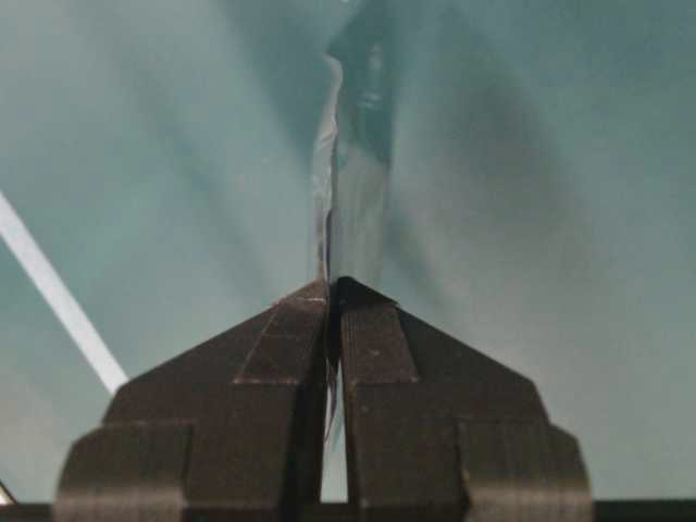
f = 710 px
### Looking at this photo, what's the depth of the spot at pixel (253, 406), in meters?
0.086

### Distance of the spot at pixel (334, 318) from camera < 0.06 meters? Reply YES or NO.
NO.

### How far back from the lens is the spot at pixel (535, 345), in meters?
0.348

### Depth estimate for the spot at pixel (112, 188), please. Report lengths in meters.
0.349

